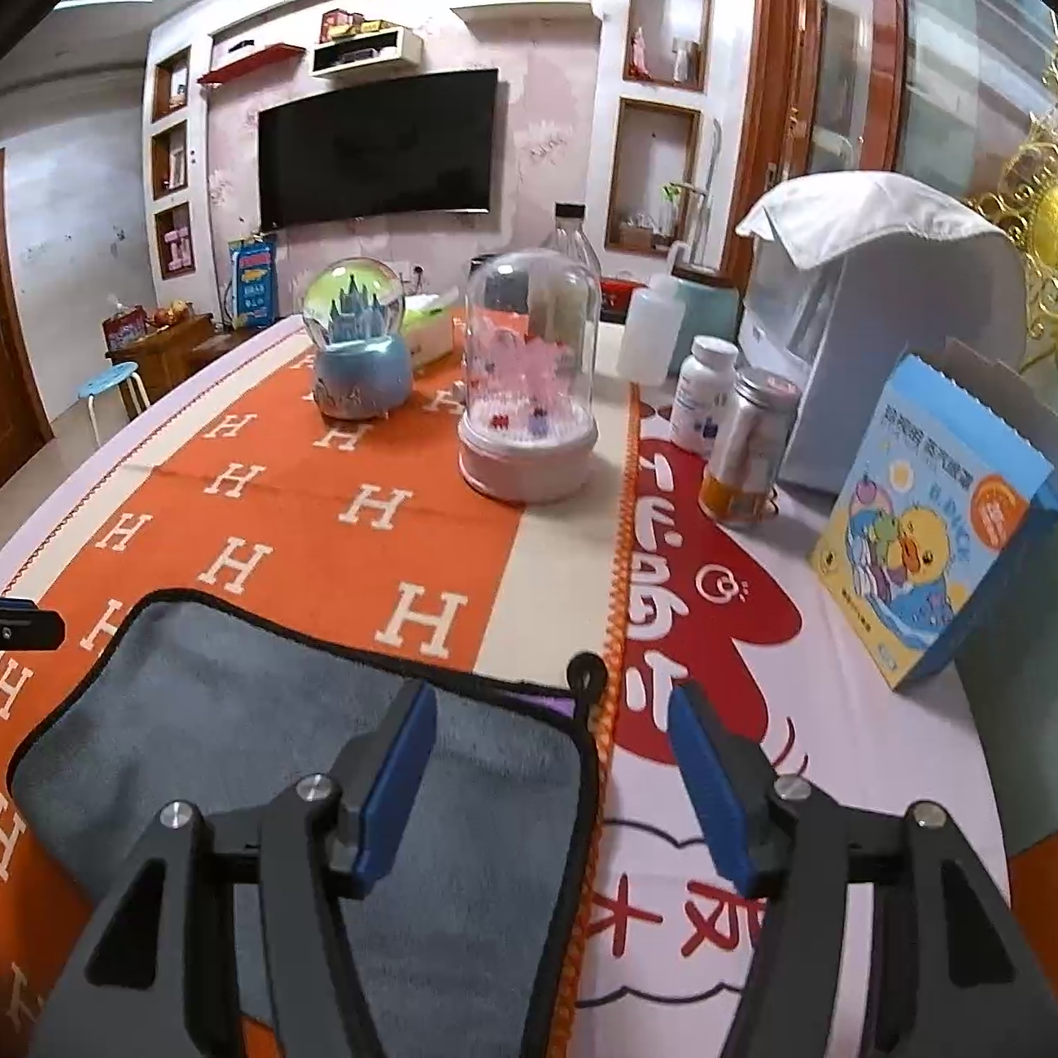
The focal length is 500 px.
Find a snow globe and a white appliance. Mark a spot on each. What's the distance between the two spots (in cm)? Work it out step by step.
Snow globe: pixel (529, 431), depth ≈ 35.0 cm
White appliance: pixel (867, 266), depth ≈ 25.4 cm
Difference across the image ≈ 26.6 cm
Depth difference = 35.0 - 25.4 = 9.6 cm
Total distance = √(difference across the image² + depth difference²) = √(26.6² + 9.6²) = 28.3 cm
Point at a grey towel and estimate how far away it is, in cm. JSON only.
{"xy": [203, 706], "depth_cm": 20.4}
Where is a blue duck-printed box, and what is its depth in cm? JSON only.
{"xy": [945, 497], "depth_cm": 21.1}
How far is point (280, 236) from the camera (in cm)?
170.5
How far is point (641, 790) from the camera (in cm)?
21.4
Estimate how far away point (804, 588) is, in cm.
32.4
